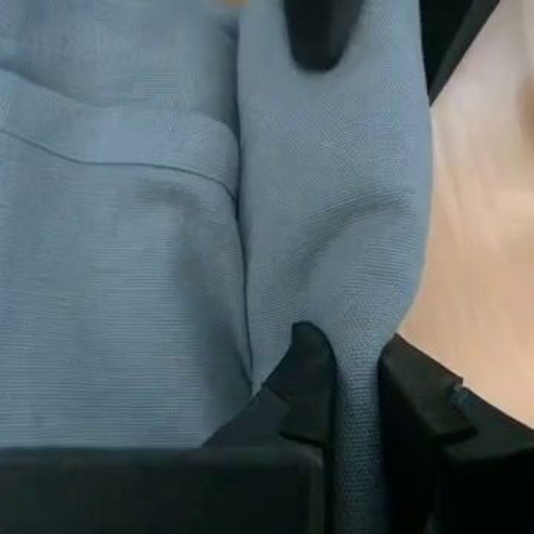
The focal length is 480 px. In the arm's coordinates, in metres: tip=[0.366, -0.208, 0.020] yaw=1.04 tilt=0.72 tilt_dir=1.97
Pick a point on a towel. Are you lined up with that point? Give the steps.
Towel: pixel (344, 318)
Spot straight below the gripper: (312, 358)
Error right in the picture ≈ -0.011 m (measured in the arm's xy plane; from this camera angle, the point appears right of the landing spot)
Error up in the picture ≈ 0.006 m
Picture right, in the arm's axes = (cos(yaw), sin(yaw)) = (cos(1.04), sin(1.04)) = (0.506, 0.862)
Picture up, in the arm's axes = (-sin(yaw), cos(yaw)) = (-0.862, 0.506)
Move = error right × picture right + error up × picture up = -0.011 × (0.506, 0.862) + 0.006 × (-0.862, 0.506) = (-0.011, -0.006) m
Goal = tip + move = (0.366, -0.208) + (-0.011, -0.006) = (0.355, -0.214) m
Distance to move = √((-0.011)² + (-0.006)²) = 0.013 m
Lined up (within 0.02 m)? 0.013 < 0.02, so yes
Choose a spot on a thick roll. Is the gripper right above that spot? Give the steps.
Thick roll: pixel (334, 195)
Spot straight below the gripper: (312, 358)
Error right in the picture ≈ -0.008 m (measured in the arm's xy plane; from this camera angle, the point appears right of the landing spot)
Error up in the picture ≈ 0.034 m
Picture right, in the arm's axes = (cos(yaw), sin(yaw)) = (cos(1.04), sin(1.04)) = (0.506, 0.862)
Picture up, in the arm's axes = (-sin(yaw), cos(yaw)) = (-0.862, 0.506)
Move = error right × picture right + error up × picture up = -0.008 × (0.506, 0.862) + 0.034 × (-0.862, 0.506) = (-0.033, 0.010) m
Goal = tip + move = (0.366, -0.208) + (-0.033, 0.010) = (0.333, -0.198) m
Distance to move = √((-0.033)² + 0.010²) = 0.034 m
Lined up (within 0.02 m)? 0.034 ≥ 0.02, so no
